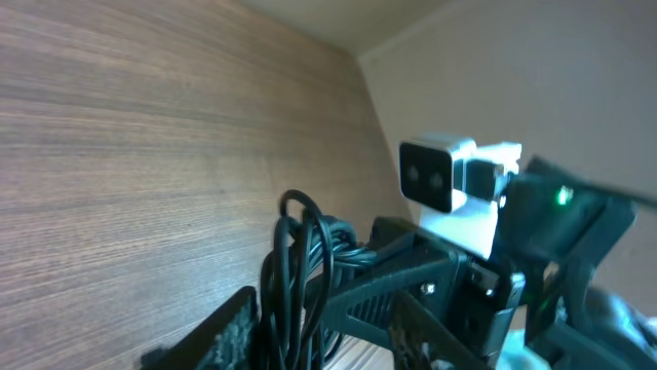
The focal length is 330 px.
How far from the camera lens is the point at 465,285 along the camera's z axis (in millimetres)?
195

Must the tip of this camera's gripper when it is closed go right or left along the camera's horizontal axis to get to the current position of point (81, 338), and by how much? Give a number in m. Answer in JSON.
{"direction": "left", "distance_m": 0.200}

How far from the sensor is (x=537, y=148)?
720 millimetres

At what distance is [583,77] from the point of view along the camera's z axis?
26.21 inches

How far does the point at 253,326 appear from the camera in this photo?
0.283 ft

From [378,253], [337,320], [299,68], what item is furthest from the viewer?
[299,68]

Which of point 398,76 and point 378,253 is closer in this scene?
point 378,253

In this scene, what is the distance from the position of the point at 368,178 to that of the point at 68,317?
580 mm

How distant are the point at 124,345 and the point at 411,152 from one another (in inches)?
11.48

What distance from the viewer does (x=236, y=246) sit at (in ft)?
1.362

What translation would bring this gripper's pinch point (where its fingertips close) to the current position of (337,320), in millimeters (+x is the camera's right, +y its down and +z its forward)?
(5, 32, 67)

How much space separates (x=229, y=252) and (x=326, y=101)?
42.0cm

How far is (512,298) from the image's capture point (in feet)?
0.591

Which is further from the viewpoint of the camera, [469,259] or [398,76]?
[398,76]

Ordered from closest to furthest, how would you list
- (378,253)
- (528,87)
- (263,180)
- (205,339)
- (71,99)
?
(205,339)
(378,253)
(71,99)
(263,180)
(528,87)

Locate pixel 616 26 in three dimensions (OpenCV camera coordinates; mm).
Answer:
(551, -306, 632)

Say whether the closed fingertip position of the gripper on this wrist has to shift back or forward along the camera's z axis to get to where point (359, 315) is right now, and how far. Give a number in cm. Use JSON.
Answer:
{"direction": "forward", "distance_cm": 7.2}

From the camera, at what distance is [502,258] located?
0.196m

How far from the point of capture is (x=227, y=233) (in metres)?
0.410

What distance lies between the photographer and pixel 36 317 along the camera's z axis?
9.86 inches

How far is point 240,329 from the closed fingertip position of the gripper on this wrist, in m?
0.027

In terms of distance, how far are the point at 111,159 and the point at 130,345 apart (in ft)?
0.579

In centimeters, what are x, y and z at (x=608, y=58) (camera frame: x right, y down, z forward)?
(54.5, -24.9, 64.3)

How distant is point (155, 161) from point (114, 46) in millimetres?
138

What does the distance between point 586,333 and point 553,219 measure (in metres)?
0.076

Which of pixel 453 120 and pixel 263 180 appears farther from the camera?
pixel 453 120

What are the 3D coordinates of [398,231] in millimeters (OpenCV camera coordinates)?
(44, 29, 211)
